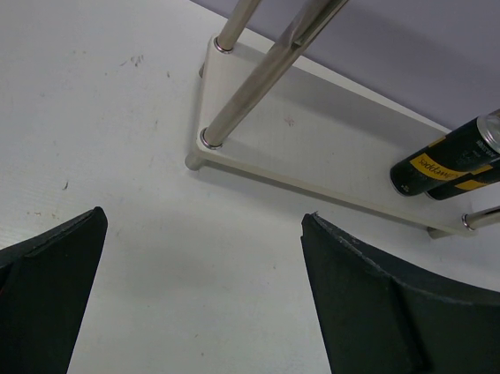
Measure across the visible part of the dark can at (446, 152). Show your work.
Actual size ~ 5.7 cm
Edges: (439, 138), (460, 177)
Size in pixels = sqrt((460 - 439)**2 + (177 - 138)**2) = 44 px
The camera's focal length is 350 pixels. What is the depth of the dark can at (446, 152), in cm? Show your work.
Distance from the camera = focal length * actual size / size in pixels = 350 * 5.7 / 44 = 45.3 cm
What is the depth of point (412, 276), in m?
0.081
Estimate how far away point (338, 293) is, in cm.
10.5
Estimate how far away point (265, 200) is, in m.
0.494
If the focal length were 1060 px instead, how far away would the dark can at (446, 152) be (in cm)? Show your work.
Distance from the camera = focal length * actual size / size in pixels = 1060 * 5.7 / 44 = 137.3 cm
